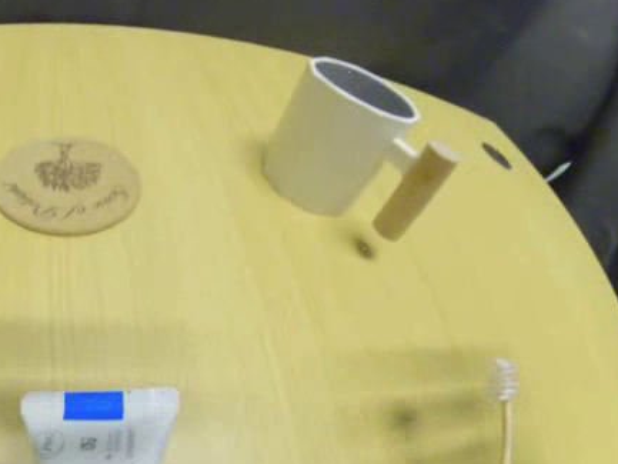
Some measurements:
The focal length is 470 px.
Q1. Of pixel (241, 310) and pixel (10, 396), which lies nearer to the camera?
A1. Pixel (10, 396).

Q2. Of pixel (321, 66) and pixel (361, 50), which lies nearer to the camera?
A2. Pixel (321, 66).

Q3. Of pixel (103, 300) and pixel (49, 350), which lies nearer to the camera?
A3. Pixel (49, 350).

